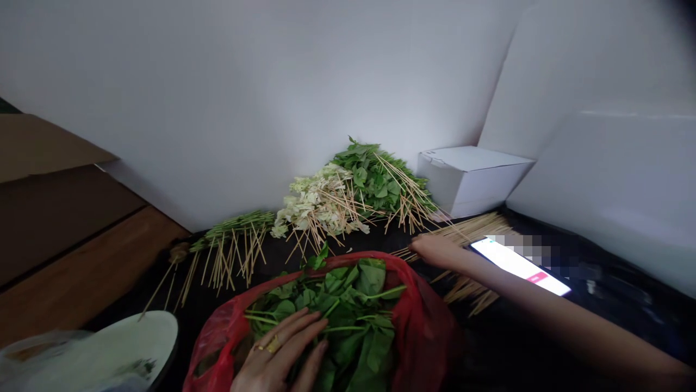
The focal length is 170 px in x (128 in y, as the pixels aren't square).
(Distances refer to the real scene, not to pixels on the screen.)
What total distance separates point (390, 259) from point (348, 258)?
96 mm

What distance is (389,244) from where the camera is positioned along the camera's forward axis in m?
0.48

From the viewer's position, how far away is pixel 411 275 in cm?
27.6

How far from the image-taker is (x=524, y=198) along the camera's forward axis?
462 mm

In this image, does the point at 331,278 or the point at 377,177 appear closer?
the point at 331,278

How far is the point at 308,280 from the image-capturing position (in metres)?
0.35

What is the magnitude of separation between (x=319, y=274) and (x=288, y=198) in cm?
33.9

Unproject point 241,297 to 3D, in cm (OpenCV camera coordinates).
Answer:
(-18.1, 21.1, 27.3)

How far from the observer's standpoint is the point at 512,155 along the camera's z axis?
0.47m

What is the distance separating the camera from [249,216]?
0.56 m

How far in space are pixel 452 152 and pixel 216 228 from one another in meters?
0.84

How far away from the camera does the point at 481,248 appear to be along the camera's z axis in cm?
39.5

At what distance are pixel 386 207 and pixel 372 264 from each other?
10.93 inches

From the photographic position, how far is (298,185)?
0.54 meters

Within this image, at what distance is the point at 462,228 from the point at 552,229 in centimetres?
18.2

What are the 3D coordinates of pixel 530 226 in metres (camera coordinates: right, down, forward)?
(0.453, 0.097, 0.434)

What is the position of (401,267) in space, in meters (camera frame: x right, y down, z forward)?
(0.082, 0.156, 0.291)

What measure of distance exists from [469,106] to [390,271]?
75.1 centimetres

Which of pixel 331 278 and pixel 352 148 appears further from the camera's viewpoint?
pixel 352 148

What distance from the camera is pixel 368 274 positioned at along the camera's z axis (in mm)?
322
